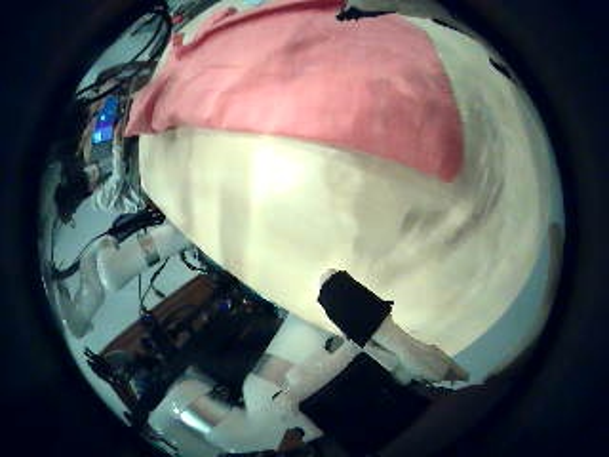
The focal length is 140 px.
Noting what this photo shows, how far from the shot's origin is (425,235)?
0.11 meters

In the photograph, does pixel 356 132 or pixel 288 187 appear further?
pixel 288 187

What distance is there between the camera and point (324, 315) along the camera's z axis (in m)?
0.20

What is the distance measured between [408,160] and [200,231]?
0.35 meters

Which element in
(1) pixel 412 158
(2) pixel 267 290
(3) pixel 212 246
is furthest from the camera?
(3) pixel 212 246

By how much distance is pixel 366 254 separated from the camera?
142 millimetres

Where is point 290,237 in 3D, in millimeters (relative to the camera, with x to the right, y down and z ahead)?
(-12, 15, 174)

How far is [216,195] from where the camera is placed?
204mm

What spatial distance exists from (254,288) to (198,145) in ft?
0.90

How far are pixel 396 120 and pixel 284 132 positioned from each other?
0.11 meters

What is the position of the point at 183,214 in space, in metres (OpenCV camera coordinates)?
(-0.273, -0.025, 0.278)

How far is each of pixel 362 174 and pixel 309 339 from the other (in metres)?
0.26

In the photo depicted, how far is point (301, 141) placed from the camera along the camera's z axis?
0.13 meters

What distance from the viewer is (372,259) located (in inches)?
5.57

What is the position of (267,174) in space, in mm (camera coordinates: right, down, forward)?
(-37, -58, 156)

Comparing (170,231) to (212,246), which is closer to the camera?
(212,246)

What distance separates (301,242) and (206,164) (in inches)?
7.53

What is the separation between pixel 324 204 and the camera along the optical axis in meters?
0.14

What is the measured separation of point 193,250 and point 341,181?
1.619ft

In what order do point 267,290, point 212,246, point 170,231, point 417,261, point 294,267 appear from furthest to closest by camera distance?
point 170,231, point 212,246, point 267,290, point 294,267, point 417,261

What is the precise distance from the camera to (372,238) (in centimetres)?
13.4

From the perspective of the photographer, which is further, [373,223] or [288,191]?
[288,191]

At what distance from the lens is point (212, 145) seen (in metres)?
0.17
